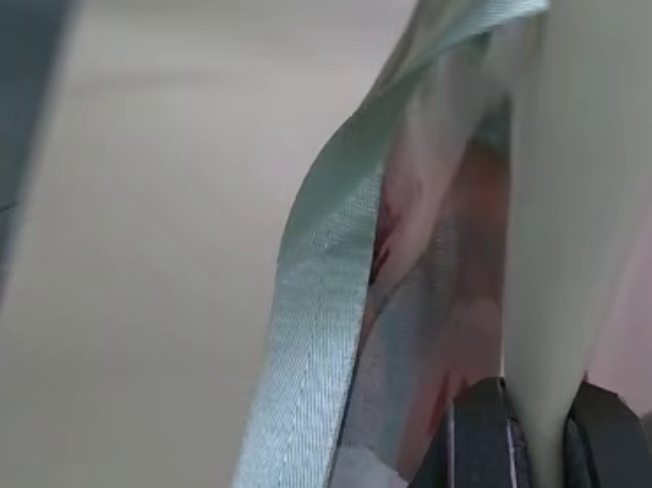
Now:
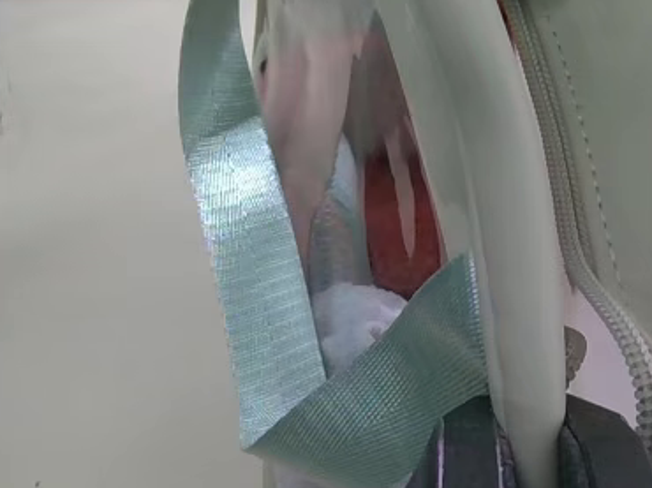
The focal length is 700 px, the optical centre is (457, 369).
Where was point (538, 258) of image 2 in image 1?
moved
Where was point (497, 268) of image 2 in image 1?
moved
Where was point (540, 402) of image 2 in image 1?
moved
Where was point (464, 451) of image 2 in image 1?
on the gripper
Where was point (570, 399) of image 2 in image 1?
on the gripper
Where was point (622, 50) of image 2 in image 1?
hidden
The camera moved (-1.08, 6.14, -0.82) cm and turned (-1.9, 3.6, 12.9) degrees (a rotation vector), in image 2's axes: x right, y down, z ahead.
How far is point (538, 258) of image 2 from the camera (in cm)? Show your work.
In image 1: it moved, so can't triangulate
Depth by eye ≈ 8.4 cm
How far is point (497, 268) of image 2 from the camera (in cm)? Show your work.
In image 1: it moved, so can't triangulate
Depth by eye ≈ 8.4 cm
